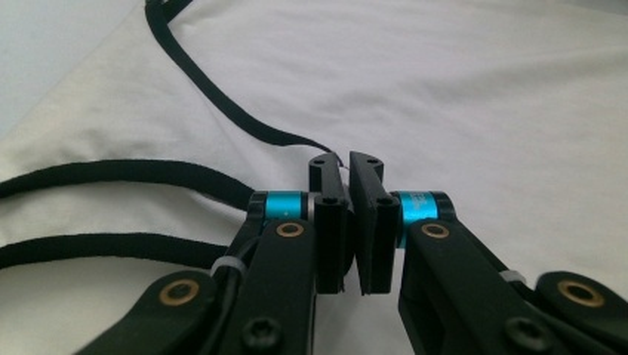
- depth at the black strap near column 222, row 104: 15.9 centimeters
- depth of the spot at column 45, row 156: 13.9 centimeters
- greater camera distance (the spot at column 520, row 232, the spot at column 126, row 306): the spot at column 520, row 232
